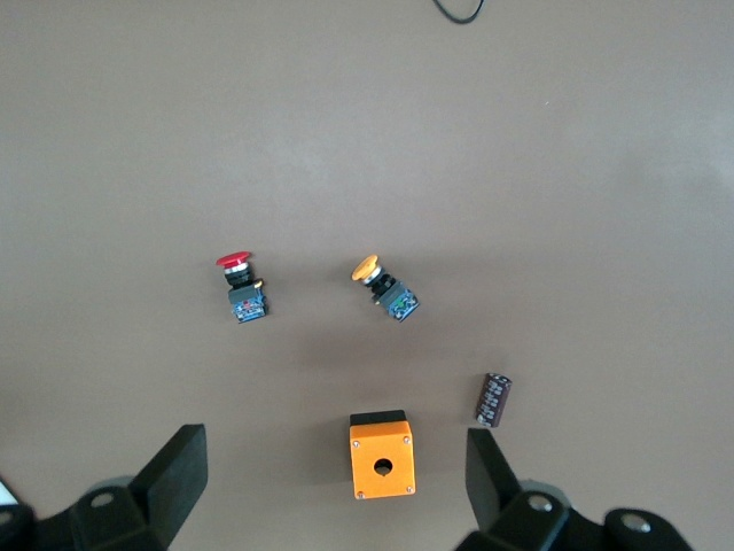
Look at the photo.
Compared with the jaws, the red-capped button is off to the left.
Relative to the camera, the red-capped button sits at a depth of 50.5 centimetres.
